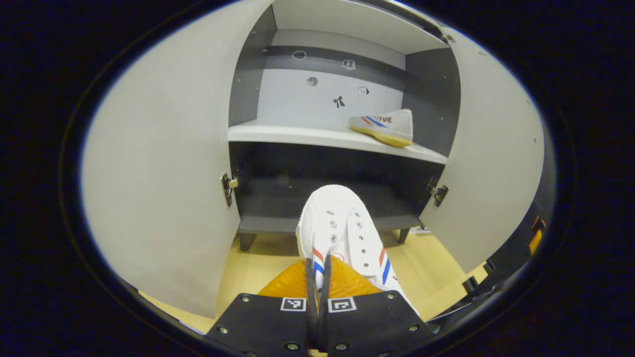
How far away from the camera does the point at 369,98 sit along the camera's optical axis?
23.8cm

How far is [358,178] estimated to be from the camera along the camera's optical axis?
0.32 metres

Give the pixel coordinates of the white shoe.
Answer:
(342, 233)

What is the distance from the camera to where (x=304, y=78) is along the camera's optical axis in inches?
8.19

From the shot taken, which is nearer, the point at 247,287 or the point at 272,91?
the point at 247,287

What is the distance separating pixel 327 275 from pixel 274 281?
36 millimetres

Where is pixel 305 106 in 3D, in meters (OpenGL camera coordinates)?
(-0.018, 0.139, -0.237)

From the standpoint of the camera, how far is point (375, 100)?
24.1cm

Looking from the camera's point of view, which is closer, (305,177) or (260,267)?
(260,267)

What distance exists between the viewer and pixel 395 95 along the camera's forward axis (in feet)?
0.78

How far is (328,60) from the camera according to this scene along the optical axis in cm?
19.2

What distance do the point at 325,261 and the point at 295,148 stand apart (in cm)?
21.8

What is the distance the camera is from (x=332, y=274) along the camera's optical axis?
0.296 ft

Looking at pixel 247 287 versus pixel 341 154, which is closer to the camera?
pixel 247 287

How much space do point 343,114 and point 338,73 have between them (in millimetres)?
87

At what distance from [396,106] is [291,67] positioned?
207 mm

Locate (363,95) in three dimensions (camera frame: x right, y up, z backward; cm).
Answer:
(8.3, 17.0, -23.5)

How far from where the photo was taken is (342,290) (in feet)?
0.24
